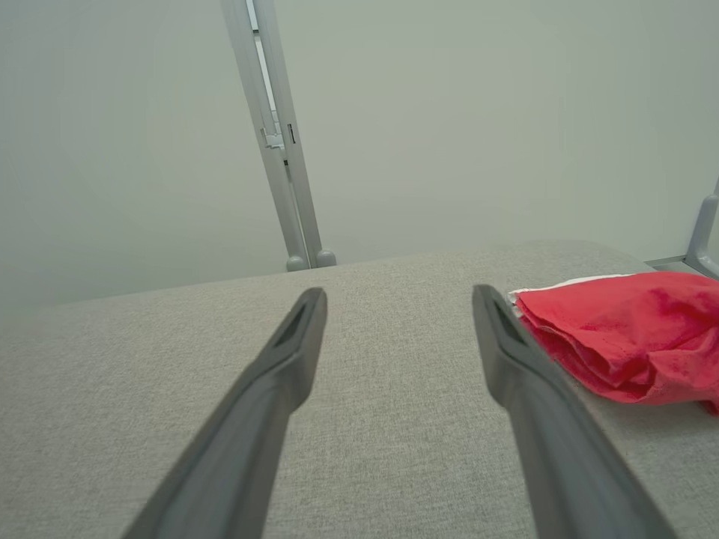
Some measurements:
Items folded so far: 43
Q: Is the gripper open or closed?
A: The gripper is open.
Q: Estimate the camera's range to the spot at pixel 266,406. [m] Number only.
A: 0.073
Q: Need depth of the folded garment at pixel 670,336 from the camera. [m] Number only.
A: 0.203
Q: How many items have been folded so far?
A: 43 items
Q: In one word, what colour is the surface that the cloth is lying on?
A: Grey
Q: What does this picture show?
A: A gripper's two grey fingers reach over a grey fabric-like surface with a crumpled red cloth on the right and a pale wall and metal frame behind.
